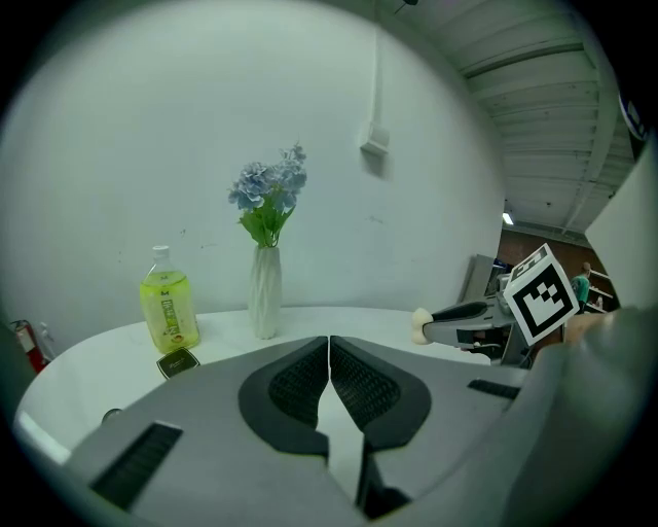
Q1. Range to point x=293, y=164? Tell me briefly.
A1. Approximately 6.8 inches.

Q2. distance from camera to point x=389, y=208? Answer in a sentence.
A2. It's 21.3 inches away.

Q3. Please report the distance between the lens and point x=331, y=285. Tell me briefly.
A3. 20.7 inches.

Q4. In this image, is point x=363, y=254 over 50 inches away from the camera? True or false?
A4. false

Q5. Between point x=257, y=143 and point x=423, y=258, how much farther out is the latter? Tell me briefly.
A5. Something like 13.4 inches.

